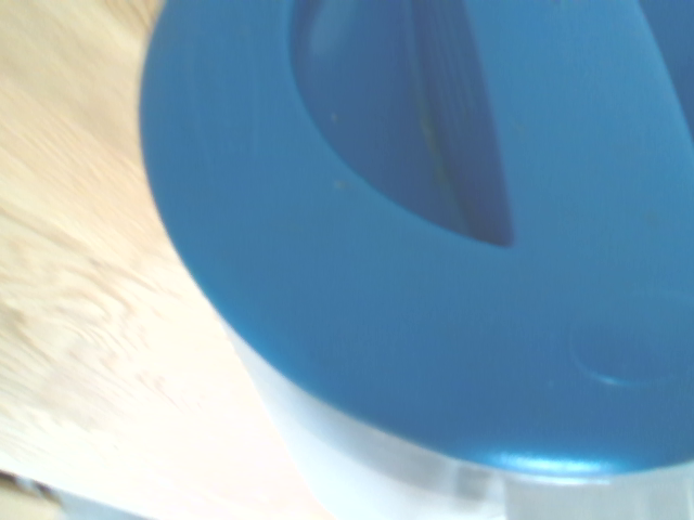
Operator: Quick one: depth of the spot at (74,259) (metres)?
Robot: 0.373 metres.
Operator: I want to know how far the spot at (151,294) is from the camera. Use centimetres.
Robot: It's about 39.8 centimetres away.
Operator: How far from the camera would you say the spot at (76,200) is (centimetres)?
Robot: Approximately 35.9 centimetres.
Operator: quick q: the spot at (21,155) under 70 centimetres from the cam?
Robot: yes
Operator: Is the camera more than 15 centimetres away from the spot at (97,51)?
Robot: yes
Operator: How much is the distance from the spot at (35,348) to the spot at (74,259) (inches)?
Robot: Straight line: 2.5 inches.
